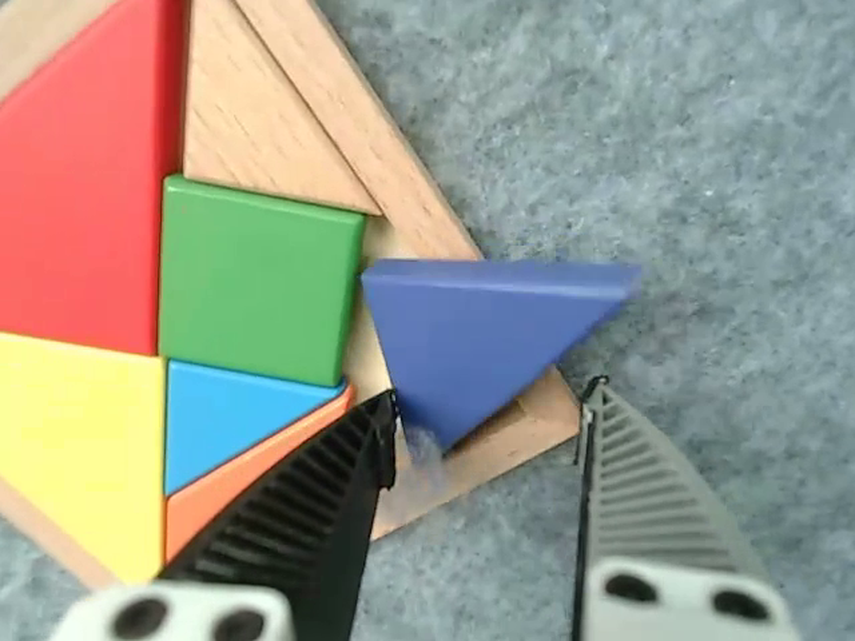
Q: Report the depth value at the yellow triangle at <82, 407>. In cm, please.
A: about 12.2 centimetres
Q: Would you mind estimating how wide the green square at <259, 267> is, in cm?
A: about 3.5 centimetres
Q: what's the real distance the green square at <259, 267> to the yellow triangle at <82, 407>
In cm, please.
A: about 4.9 centimetres
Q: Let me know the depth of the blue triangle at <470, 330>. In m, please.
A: about 0.106 metres
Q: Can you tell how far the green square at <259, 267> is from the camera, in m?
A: about 0.110 metres
